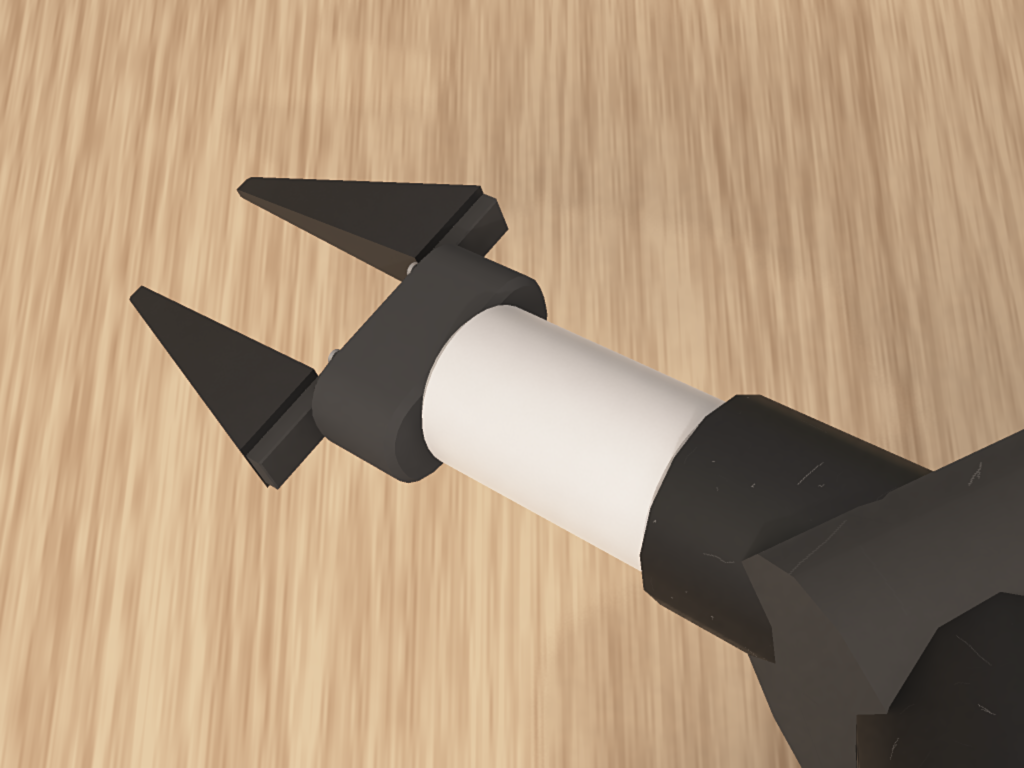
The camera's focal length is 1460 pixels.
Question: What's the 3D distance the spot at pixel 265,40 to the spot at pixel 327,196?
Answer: around 23.6 centimetres

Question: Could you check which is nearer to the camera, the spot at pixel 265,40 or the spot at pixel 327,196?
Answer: the spot at pixel 327,196

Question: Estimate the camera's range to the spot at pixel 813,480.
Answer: around 31.4 centimetres

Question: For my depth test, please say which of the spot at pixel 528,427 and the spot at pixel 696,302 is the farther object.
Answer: the spot at pixel 696,302

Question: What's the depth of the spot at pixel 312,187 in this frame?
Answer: around 45.2 centimetres

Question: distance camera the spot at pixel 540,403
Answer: around 35.4 centimetres

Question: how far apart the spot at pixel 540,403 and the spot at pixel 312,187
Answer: around 13.6 centimetres

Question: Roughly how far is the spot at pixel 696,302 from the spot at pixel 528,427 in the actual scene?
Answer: around 25.8 centimetres

